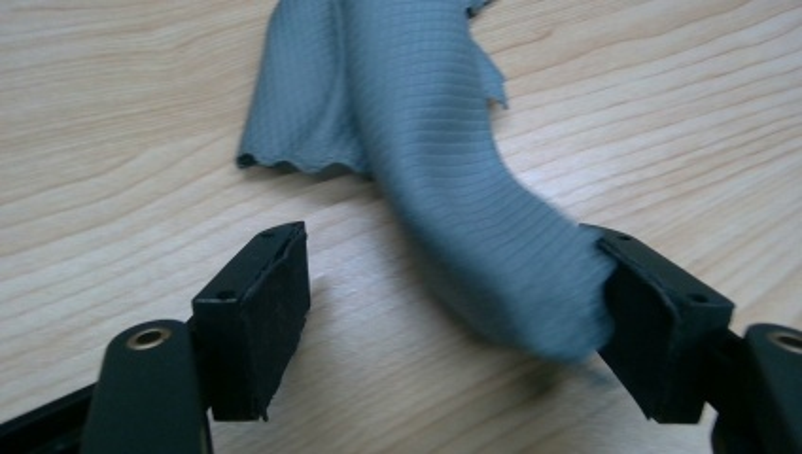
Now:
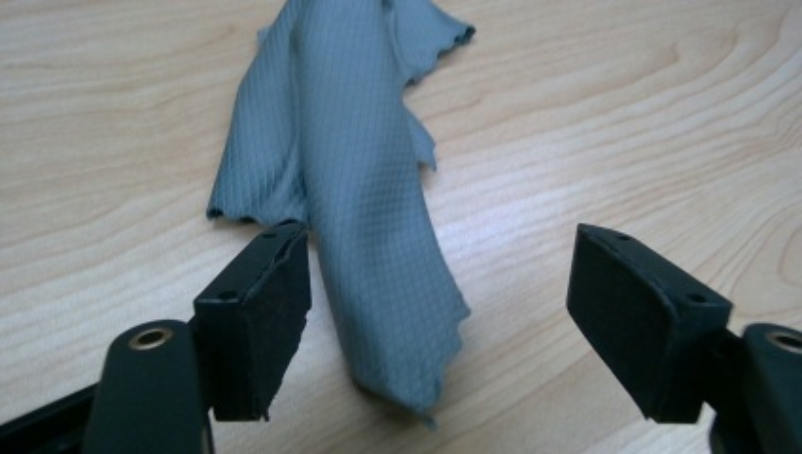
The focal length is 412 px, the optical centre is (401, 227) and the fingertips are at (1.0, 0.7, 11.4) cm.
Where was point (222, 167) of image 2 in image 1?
[252, 108]
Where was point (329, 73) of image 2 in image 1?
out of view
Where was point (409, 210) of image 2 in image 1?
[479, 153]
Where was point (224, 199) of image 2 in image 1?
[256, 143]
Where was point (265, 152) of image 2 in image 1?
[303, 87]
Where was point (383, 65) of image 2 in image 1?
out of view
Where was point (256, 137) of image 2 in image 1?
[291, 71]
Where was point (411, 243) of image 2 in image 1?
[485, 186]
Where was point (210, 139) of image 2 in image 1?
[239, 81]
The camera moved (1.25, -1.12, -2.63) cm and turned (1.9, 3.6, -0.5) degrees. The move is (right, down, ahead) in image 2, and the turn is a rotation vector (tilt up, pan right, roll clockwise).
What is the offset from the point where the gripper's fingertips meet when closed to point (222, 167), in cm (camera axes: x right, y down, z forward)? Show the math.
Same point in image 1: (252, 108)
Lens distortion: small
Corrected for the turn = (252, 108) rotated by (-1.9, -3.6, 0.5) degrees = (225, 118)
Disparity in y = 118 - 167 = -49 px
Pixels from centre = 118 - 227 = -109 px
Depth = (focal length × move down - pixels from centre × move ahead) / disparity = (412 × (-1.12) - (-109) × (-2.63)) / (-49) = (-461.44 - 286.67) / (-49) = -748.11 / (-49) = 15.3 cm
Right of the camera = (x - centre x) × depth / focal length = (222 - 401) × 15.3 / 412 = -6.6 cm
Down from the camera = (y - centre y) × depth / focal length = (167 - 227) × 15.3 / 412 = -2.2 cm
Offset = (right, down, depth) - fingertips = (-6.6, -2.2, 15.3) - (1.0, 0.7, 11.4) = (-7.6, -2.9, 3.9) cm
If I closed now, would that point be between the fingertips? no
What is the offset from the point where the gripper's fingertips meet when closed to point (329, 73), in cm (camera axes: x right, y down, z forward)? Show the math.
Same point in image 1: out of view, so can't triangulate
Estimated depth ≈ 15.3 cm
Right of the camera = (x - centre x) × depth / focal length = (329 - 401) × 15.3 / 412 = -2.7 cm
Down from the camera = (y - centre y) × depth / focal length = (73 - 227) × 15.3 / 412 = -5.7 cm
Offset = (right, down, depth) - fingertips = (-2.7, -5.7, 15.3) - (1.0, 0.7, 11.4) = (-3.7, -6.4, 3.9) cm
If I closed now, would that point be between the fingertips? no
